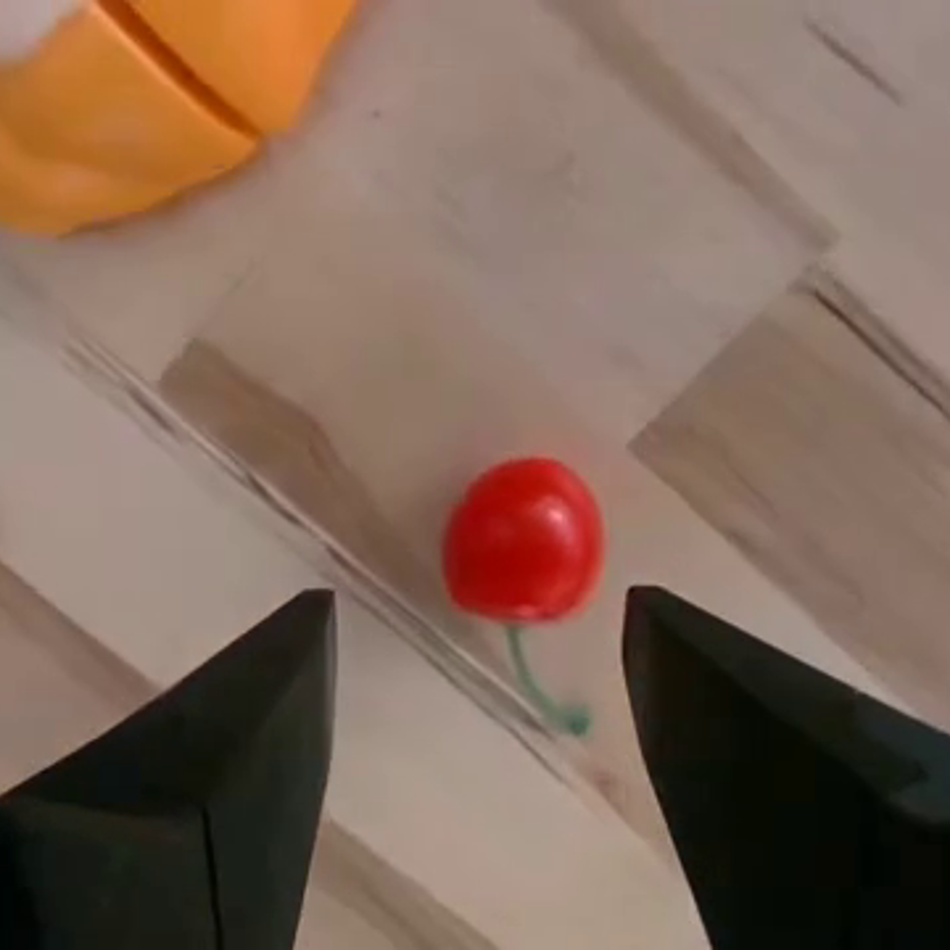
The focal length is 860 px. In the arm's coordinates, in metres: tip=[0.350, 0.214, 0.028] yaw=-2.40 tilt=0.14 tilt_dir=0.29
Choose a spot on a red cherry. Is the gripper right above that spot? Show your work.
Red cherry: at (523, 539)
Spot straight below the gripper: (496, 578)
Gap right in the image ≈ 0.004 m
Gap up in the image ≈ 0.006 m
Image right, in the arm's axes = (cos(yaw), sin(yaw)) = (cos(-2.40), sin(-2.40)) = (-0.737, -0.675)
Image up, in the arm's axes = (-sin(yaw), cos(yaw)) = (0.675, -0.737)
Move = gap right × image right + gap up × image up = 0.004 × (-0.737, -0.675) + 0.006 × (0.675, -0.737) = (0.001, -0.007) m
Goal = tip + move = (0.350, 0.214) + (0.001, -0.007) = (0.351, 0.207) m
Length of the move = √(0.001² + (-0.007)²) = 0.007 m
Lined up (within 0.02 m)? 0.007 < 0.02, so yes
